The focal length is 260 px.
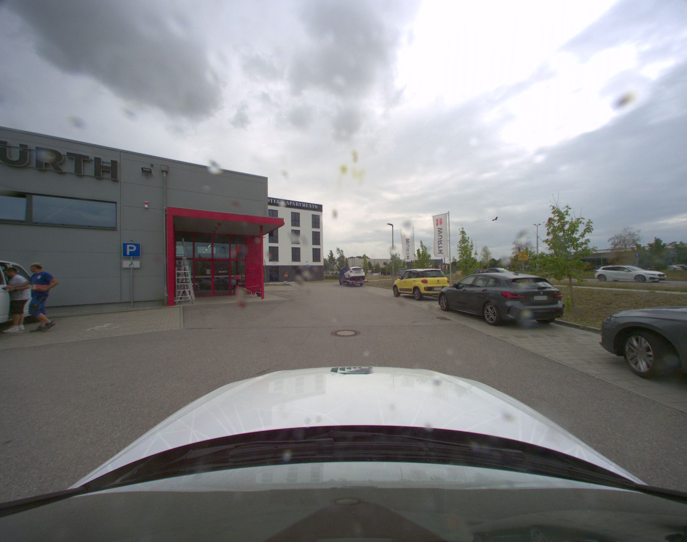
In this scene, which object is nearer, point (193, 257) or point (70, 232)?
point (70, 232)

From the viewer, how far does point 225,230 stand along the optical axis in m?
15.4

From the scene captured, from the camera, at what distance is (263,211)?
562 inches

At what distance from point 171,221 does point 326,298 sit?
8.03m

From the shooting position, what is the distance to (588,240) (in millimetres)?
11084

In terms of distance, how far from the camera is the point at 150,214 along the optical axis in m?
11.5

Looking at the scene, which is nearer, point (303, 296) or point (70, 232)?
point (70, 232)

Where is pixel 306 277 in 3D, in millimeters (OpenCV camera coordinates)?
(-7697, 1432, 47590)

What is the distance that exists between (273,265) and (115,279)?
111ft

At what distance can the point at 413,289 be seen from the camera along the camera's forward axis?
13820 mm

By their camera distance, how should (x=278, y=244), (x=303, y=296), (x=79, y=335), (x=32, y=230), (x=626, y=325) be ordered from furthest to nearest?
(x=278, y=244), (x=303, y=296), (x=32, y=230), (x=79, y=335), (x=626, y=325)

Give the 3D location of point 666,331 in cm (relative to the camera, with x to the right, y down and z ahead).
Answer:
(408, 79, 329)

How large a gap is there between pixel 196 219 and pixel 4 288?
6.75 meters

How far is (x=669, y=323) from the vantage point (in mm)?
3318

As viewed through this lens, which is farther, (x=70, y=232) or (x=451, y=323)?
(x=70, y=232)

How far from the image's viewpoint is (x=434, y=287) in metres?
13.1

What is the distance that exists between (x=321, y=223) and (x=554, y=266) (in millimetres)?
41526

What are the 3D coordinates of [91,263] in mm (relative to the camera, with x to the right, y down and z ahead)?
(-10386, -243, 10380)

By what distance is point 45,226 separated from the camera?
972cm

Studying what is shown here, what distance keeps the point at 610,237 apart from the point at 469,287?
137 ft

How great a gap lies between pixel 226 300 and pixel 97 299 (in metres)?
4.84

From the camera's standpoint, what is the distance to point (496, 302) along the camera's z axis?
22.3ft

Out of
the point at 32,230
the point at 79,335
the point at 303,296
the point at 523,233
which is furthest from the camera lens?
the point at 523,233
